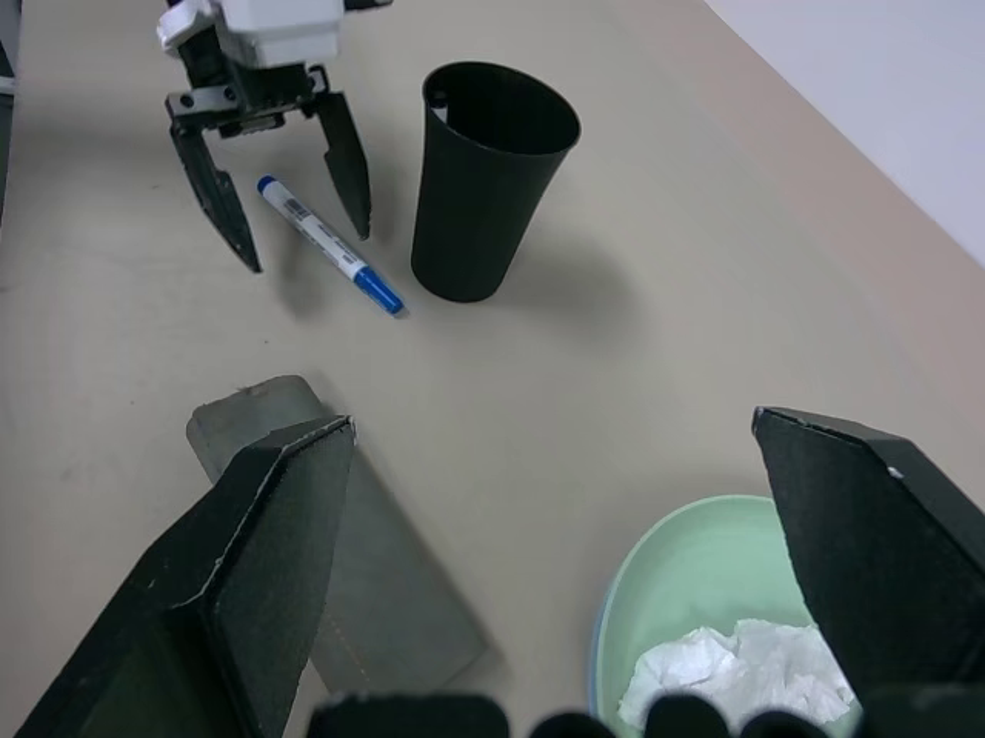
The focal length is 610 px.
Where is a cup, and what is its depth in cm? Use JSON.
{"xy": [485, 176], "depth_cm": 29.2}
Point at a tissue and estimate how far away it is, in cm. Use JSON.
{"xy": [739, 669], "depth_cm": 25.5}
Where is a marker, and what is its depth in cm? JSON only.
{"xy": [330, 243], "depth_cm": 34.8}
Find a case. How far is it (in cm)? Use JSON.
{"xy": [370, 583], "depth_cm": 23.7}
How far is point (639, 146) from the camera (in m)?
0.525
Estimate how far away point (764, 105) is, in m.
0.640
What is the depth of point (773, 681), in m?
0.255
